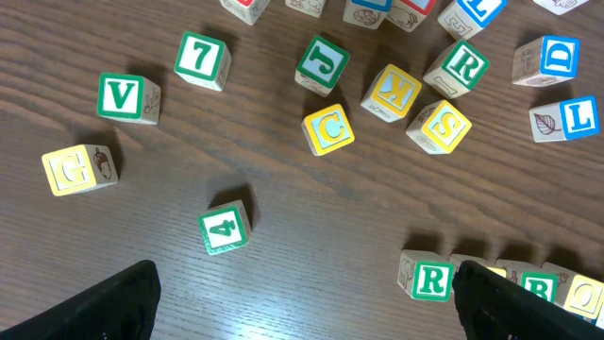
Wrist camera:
Sideways distance, fingertips to the yellow block seen at x=326, y=126 in cm? Just the number. Positive means left.
-1.7

With 6 centimetres more along my pointing direction, would I still be short of the yellow block seen at x=326, y=126?
Yes.

